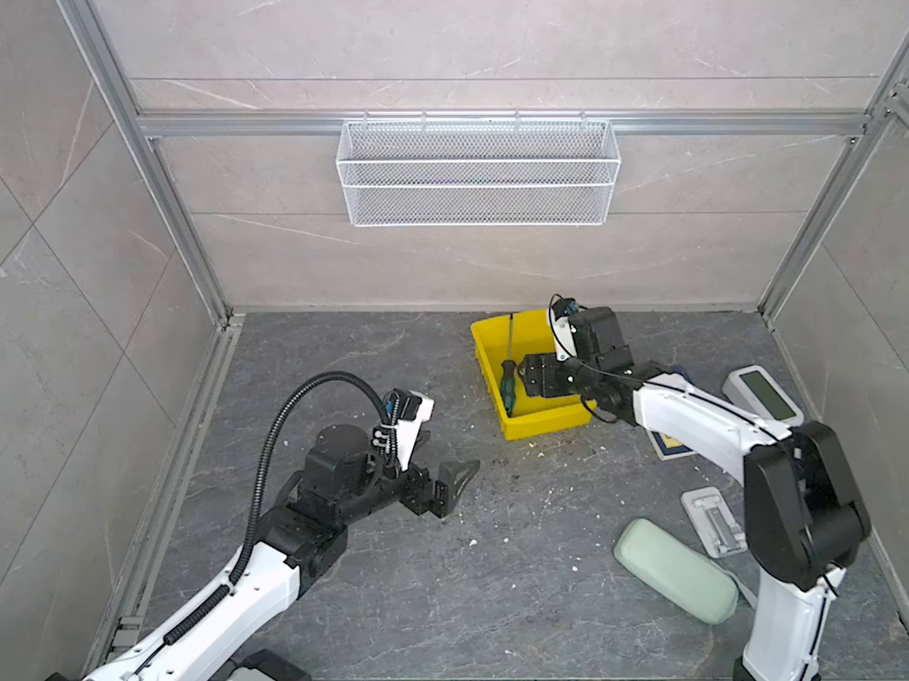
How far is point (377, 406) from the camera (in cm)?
64.6
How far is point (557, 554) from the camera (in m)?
0.90
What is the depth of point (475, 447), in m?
1.02
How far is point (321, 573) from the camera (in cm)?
59.2
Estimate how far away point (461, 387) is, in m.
1.10
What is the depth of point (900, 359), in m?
0.93
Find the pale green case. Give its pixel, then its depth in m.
(710, 592), 0.831 m
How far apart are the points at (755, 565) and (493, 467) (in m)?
0.48
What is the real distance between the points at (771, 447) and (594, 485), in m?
0.47
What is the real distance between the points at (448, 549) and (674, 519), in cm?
36.7
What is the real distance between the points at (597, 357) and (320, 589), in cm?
53.5
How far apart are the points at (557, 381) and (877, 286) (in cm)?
58.0
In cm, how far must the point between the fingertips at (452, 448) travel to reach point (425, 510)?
10.6
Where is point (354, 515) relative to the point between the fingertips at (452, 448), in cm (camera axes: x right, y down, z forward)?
-10.8, 5.6, -13.0
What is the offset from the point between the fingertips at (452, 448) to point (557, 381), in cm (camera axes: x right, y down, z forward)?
15.6, -8.8, 8.4
